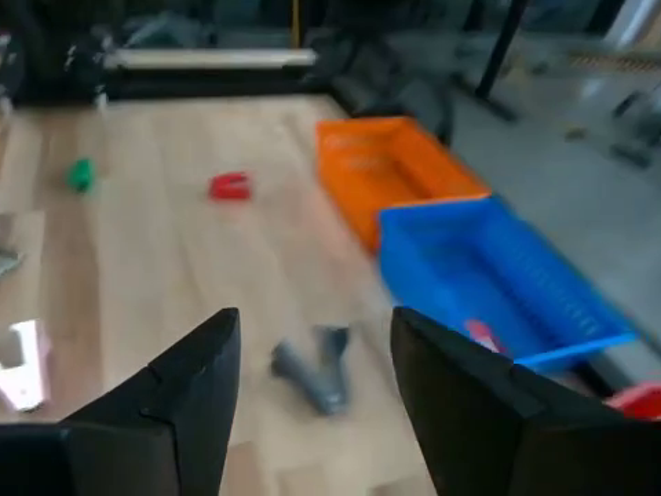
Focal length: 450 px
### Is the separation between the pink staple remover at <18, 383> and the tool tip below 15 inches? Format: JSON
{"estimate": true}

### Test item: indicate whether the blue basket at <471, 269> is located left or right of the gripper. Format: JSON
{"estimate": "right"}

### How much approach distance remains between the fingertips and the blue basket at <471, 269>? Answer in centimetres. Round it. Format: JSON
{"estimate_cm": 26}

